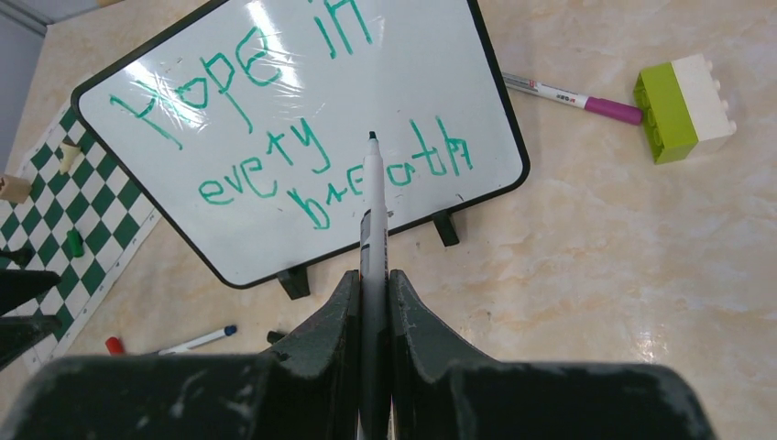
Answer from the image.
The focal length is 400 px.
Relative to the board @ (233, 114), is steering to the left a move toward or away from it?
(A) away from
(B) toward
(B) toward
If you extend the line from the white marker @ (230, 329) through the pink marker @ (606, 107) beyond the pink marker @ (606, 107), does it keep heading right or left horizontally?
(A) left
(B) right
(B) right
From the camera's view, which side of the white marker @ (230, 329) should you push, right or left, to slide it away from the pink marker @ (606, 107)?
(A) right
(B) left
(A) right
